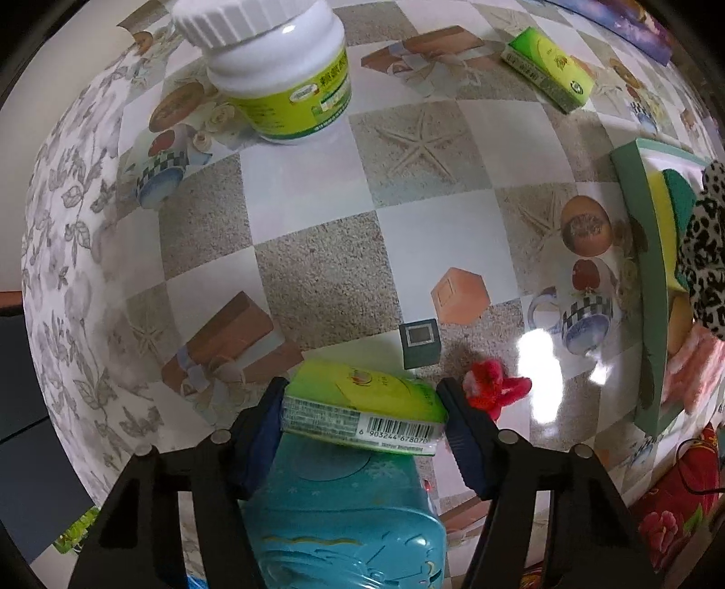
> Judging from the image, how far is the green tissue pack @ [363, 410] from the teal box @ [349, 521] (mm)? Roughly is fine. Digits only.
41
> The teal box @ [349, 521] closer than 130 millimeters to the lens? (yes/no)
Yes
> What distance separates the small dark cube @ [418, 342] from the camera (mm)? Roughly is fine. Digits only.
141
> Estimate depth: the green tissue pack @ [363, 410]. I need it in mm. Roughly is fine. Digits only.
97
